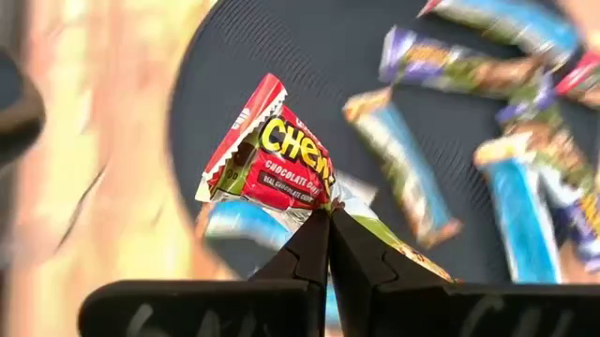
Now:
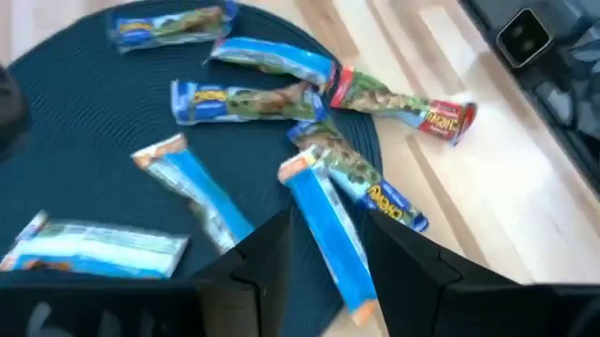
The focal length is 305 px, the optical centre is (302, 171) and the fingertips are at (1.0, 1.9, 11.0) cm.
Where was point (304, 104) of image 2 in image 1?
[528, 85]
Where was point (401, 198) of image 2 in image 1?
out of view
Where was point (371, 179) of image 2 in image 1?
[587, 190]
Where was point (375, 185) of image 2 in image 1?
[589, 197]
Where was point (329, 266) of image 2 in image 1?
[512, 263]
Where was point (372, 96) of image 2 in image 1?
out of view
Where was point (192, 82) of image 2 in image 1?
[410, 35]
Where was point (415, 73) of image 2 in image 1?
out of view
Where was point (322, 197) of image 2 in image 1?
[524, 194]
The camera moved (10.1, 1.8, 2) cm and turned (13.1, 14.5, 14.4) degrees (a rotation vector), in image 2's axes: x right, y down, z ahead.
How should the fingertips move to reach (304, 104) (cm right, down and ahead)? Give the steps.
In image 1: (528, 85)
Lens distortion: small
With the camera's turn undone = (528, 85) rotated by (-13.1, -14.5, -14.4) degrees = (404, 127)
Shift in x = 404 − 304 = 100 px
Pixels from centre = 404 − 302 = 102 px
Depth = (focal length × move right − pixels from centre × move ahead) ÷ shift = (305 × 10.1 − 102 × 2) ÷ 100 = (3080.5 − 204) ÷ 100 = 2876.5 ÷ 100 = 28.8 cm
Right of the camera = (x − centre x) × depth ÷ focal length = (304 − 302) × 28.8 ÷ 305 = 0.2 cm
Down from the camera = (y − centre y) × depth ÷ focal length = (104 − 171) × 28.8 ÷ 305 = -6.3 cm
Offset = (right, down, depth) − fingertips = (0.2, -6.3, 28.8) − (1.0, 1.9, 11.0) = (-0.8, -8.2, 17.8) cm
If I closed now, would that point be between the fingertips? no
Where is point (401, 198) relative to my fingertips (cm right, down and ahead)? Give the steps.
In image 1: out of view, so can't triangulate
Depth ≈ 25.0 cm
Right of the camera = (x − centre x) × depth ÷ focal length = (401 − 302) × 25.0 ÷ 305 = 8.1 cm
Down from the camera = (y − centre y) × depth ÷ focal length = (198 − 171) × 25.0 ÷ 305 = 2.2 cm
Offset = (right, down, depth) − fingertips = (8.1, 2.2, 25.0) − (1.0, 1.9, 11.0) = (7.1, 0.3, 14.0) cm
If I closed now, would that point be between the fingertips? no
